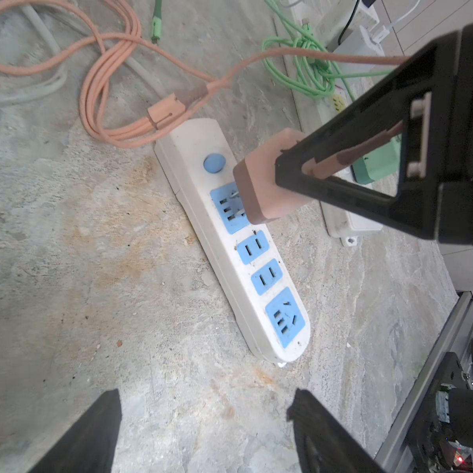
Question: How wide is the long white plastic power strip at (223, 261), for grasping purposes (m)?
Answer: ~0.055 m

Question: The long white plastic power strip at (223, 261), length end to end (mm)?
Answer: ~186 mm

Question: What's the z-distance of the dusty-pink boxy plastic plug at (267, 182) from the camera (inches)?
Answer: ~6.9 in

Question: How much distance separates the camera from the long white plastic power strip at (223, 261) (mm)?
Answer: ~198 mm

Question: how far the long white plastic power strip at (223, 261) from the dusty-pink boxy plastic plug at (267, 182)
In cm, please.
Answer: ~6.2 cm

